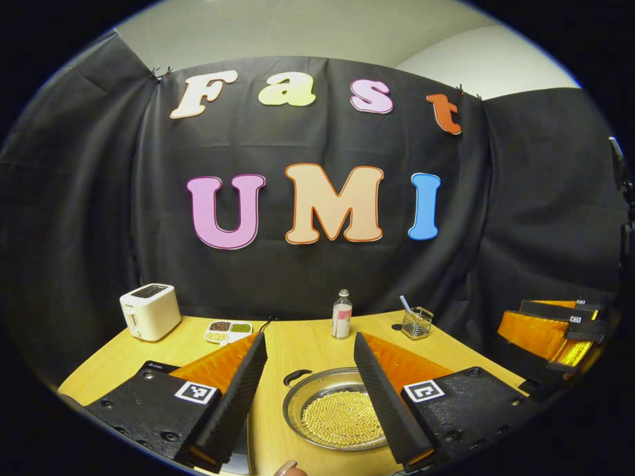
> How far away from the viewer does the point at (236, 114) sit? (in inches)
It's roughly 27.4 in from the lens.
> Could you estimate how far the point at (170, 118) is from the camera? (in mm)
668 mm from the camera.
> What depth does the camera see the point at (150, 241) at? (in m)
0.699 m from the camera.
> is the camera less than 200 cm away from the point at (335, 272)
yes
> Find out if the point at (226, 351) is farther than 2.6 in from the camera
yes
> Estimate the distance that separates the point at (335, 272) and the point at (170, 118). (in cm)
It comes to 102.6 cm.
